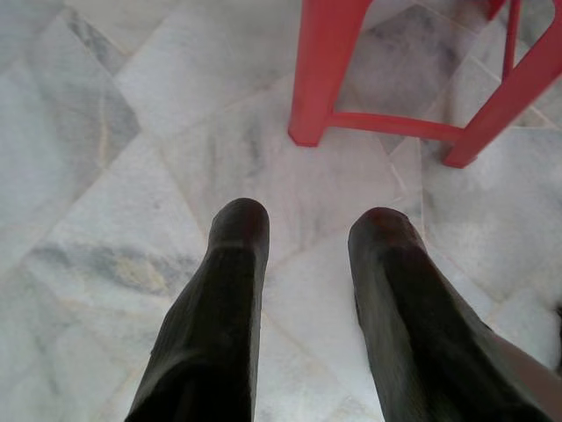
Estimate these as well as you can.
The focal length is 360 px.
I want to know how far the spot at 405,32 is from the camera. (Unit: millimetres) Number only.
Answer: 688
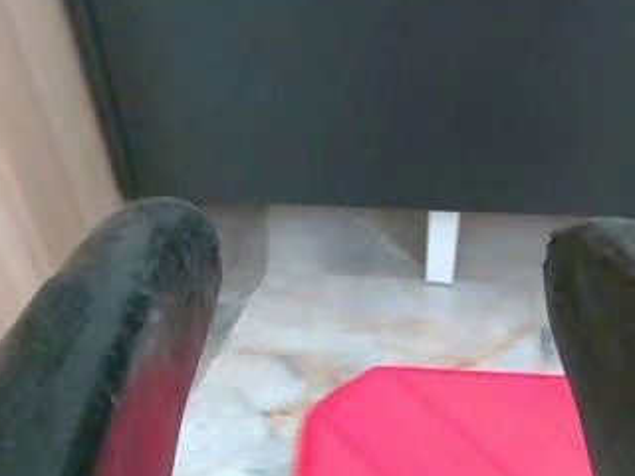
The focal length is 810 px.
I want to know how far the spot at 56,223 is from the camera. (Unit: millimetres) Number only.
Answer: 767
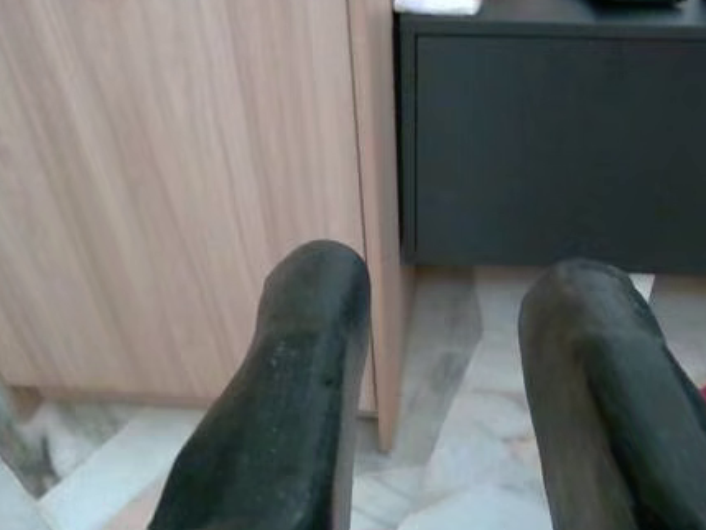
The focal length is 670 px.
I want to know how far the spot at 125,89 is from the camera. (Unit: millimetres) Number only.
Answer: 661
